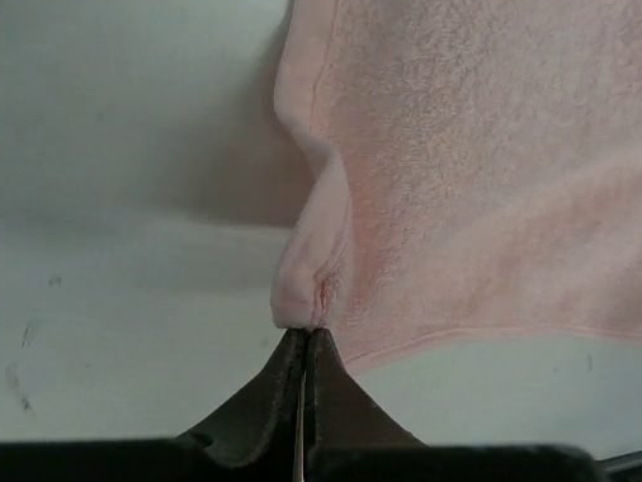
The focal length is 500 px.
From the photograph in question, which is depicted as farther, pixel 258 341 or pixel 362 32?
pixel 258 341

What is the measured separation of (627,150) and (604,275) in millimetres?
98

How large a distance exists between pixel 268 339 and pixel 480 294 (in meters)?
0.123

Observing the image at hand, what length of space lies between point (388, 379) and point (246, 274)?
122 millimetres

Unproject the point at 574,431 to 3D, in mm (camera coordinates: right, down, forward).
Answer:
(237, 178, 447)

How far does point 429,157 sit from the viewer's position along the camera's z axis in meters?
0.206

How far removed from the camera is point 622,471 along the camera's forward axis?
0.554 meters

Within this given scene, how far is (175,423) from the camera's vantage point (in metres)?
0.227

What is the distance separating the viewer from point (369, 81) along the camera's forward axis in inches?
7.29

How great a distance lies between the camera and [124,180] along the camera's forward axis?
16.8 centimetres

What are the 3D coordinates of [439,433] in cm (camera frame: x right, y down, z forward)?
(8.2, 13.3, 33.6)

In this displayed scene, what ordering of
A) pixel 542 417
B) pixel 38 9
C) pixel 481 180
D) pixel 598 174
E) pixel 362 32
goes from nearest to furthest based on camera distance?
pixel 38 9 < pixel 362 32 < pixel 481 180 < pixel 598 174 < pixel 542 417

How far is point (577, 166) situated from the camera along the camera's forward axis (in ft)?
0.824

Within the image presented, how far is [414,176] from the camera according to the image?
0.208 metres

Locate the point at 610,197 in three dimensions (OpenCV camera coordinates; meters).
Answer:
(0.170, -0.026, 0.283)

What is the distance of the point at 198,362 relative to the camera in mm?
217

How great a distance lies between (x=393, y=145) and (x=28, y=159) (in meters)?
0.127

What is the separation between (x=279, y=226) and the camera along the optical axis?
0.664ft

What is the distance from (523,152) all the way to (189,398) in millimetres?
190

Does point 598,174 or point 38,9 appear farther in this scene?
point 598,174

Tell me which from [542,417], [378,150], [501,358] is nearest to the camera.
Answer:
[378,150]

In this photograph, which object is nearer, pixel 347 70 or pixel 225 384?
pixel 347 70

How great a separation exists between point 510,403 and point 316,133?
0.280m
